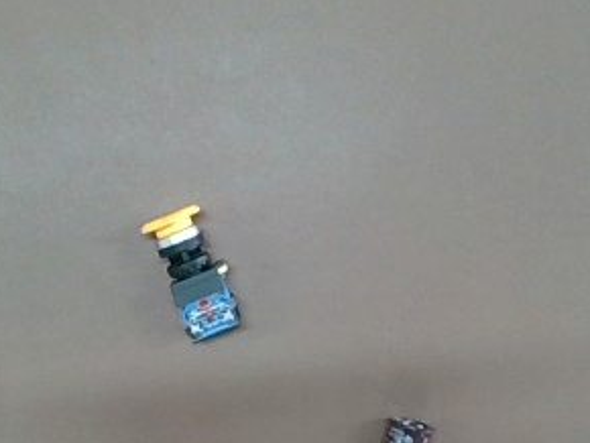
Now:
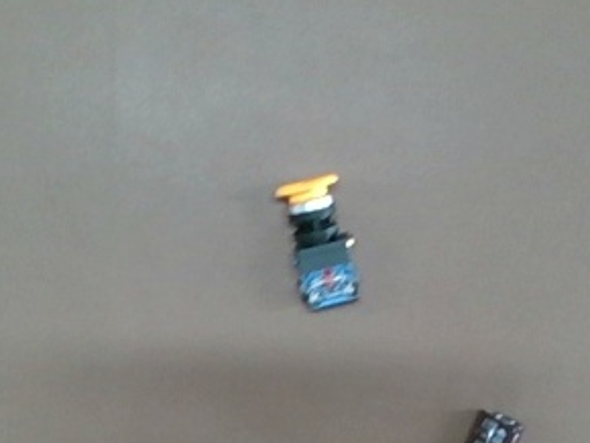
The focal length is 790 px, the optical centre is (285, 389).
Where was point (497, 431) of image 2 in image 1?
[404, 438]
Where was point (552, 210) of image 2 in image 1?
[427, 208]
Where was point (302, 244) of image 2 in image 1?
[176, 278]
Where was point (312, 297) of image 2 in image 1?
[193, 329]
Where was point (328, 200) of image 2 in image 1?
[193, 230]
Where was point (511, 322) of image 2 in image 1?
[405, 326]
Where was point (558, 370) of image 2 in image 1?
[462, 368]
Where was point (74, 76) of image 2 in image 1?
out of view
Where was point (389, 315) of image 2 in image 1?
[279, 336]
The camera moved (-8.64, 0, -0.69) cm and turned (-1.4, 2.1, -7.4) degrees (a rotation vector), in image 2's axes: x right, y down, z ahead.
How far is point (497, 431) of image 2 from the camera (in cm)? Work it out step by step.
In image 1: (404, 438)
Lens distortion: small
Without the rotation = (404, 438) rotated by (1.4, -2.1, 7.4) degrees = (368, 431)
Shift in x = 368 − 497 = -129 px
Pixels from centre = 368 − 285 = 83 px
Depth = (focal length × move right − pixels from centre × move ahead) ÷ shift = (790 × (-8.64) − 83 × (-0.69)) ÷ (-129) = (-6825.6 − (-57.27)) ÷ (-129) = -6768.33 ÷ (-129) = 52.5 cm
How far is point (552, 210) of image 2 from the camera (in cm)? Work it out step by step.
In image 1: (427, 208)
Lens distortion: small
Without the rotation = (427, 208) rotated by (1.4, -2.1, 7.4) degrees = (421, 207)
Shift in x = 421 − 552 = -131 px
Pixels from centre = 421 − 285 = 136 px
Depth = (focal length × move right − pixels from centre × move ahead) ÷ shift = (790 × (-8.64) − 136 × (-0.69)) ÷ (-131) = (-6825.6 − (-93.84)) ÷ (-131) = -6731.76 ÷ (-131) = 51.4 cm
